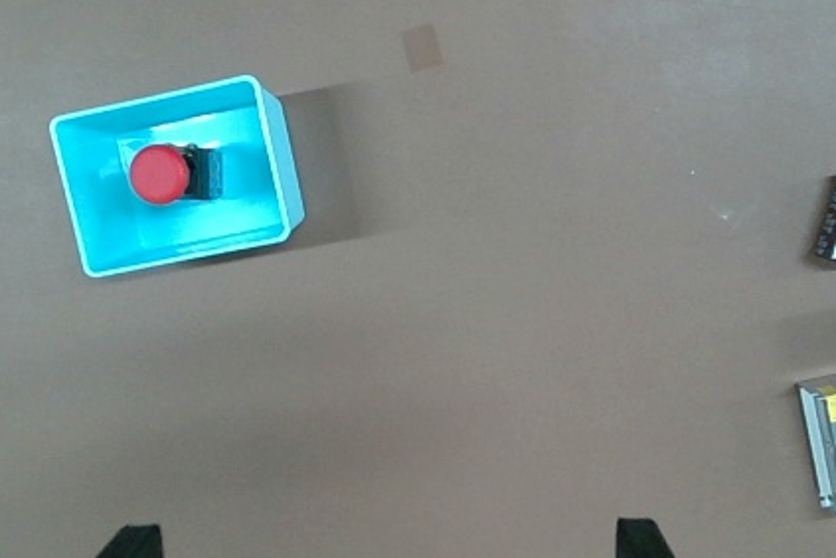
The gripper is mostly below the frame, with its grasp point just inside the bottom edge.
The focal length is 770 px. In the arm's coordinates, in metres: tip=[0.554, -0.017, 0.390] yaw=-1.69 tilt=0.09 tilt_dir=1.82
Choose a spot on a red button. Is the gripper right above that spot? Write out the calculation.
Red button: pixel (157, 171)
Where the gripper would land: (477, 268)
Offset right in the picture ≈ -0.200 m
Offset up in the picture ≈ 0.076 m
Picture right, in the arm's axes = (cos(yaw), sin(yaw)) = (cos(-1.69), sin(-1.69)) = (-0.119, -0.993)
Picture up, in the arm's axes = (-sin(yaw), cos(yaw)) = (0.993, -0.119)
Move = offset right × picture right + offset up × picture up = -0.200 × (-0.119, -0.993) + 0.076 × (0.993, -0.119) = (0.099, 0.190) m
Goal = tip + move = (0.554, -0.017) + (0.099, 0.190) = (0.653, 0.173) m
Distance to move = √(0.099² + 0.190²) = 0.214 m
Lined up (within 0.02 m)? 0.214 ≥ 0.02, so no
